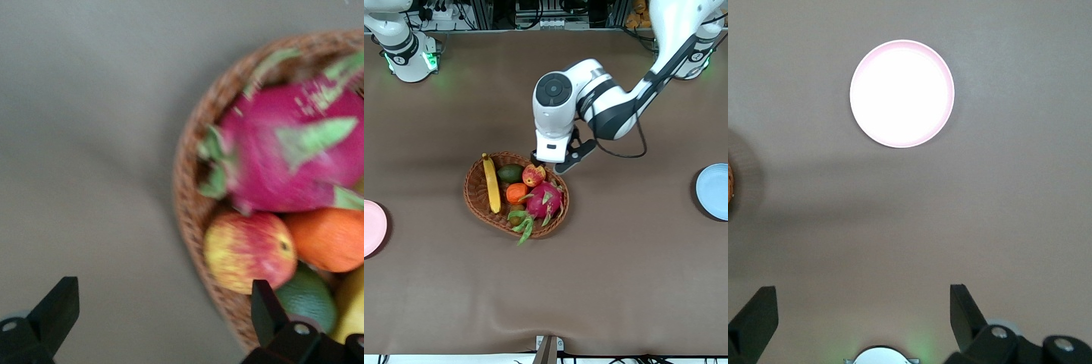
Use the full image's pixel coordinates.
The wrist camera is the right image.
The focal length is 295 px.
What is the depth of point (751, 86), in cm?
58.7
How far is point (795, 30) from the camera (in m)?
0.558
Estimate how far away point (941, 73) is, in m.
0.548
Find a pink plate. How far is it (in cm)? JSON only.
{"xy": [901, 93], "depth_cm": 56.5}
